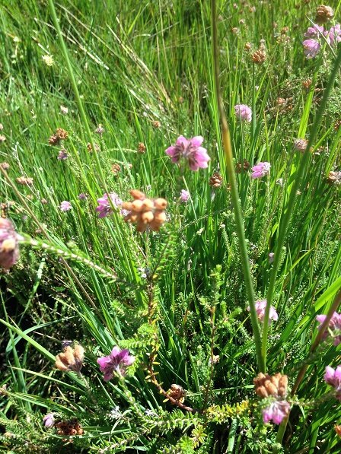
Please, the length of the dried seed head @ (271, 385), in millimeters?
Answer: About 16 millimeters.
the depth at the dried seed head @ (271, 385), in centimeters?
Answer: It's roughly 31.3 centimeters from the lens.
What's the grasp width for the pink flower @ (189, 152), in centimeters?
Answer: Probably around 2.2 centimeters.
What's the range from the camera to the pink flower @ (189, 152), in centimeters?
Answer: The depth is 34.0 centimeters.
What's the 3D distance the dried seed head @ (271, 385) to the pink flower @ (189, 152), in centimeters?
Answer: ~12.4 centimeters
